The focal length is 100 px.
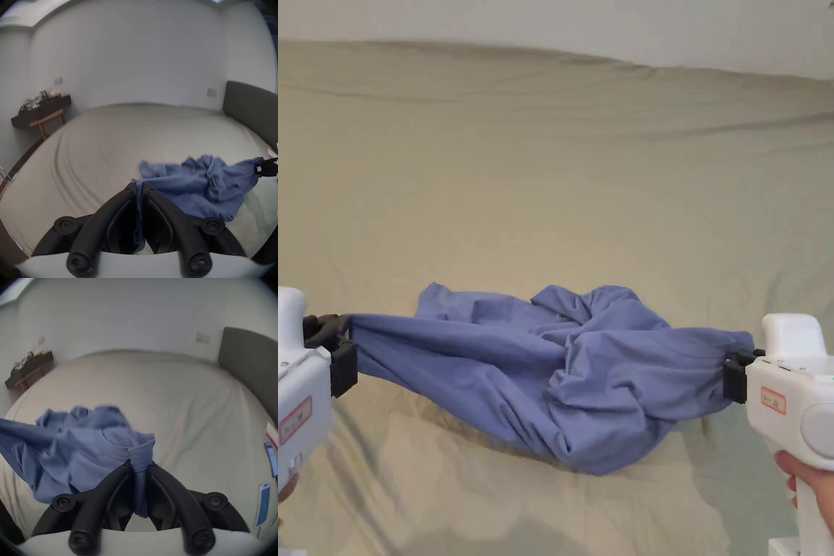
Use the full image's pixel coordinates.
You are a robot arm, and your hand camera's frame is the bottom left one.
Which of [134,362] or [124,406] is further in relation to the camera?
[134,362]

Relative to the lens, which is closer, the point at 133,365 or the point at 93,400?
the point at 93,400

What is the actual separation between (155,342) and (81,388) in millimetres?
956

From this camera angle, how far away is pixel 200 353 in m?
0.924

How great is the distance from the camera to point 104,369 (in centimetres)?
60.8

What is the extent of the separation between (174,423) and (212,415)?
0.532ft

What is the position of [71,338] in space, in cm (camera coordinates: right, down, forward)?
(-86.0, -100.0, 87.4)

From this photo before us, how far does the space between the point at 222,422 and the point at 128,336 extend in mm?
1167

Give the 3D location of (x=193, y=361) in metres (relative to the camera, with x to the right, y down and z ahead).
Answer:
(0.516, -0.534, 0.796)

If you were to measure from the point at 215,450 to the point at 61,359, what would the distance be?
6.042 feet

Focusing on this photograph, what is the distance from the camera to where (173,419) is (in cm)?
29.8

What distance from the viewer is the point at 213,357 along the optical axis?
0.912 meters

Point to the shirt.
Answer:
(82, 451)

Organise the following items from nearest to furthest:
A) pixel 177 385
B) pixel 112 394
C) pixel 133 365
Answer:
pixel 112 394 < pixel 177 385 < pixel 133 365

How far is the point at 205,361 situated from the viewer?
852 mm

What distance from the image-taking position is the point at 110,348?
1.008 metres

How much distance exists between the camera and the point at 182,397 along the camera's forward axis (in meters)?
0.371

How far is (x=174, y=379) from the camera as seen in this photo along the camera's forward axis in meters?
0.483
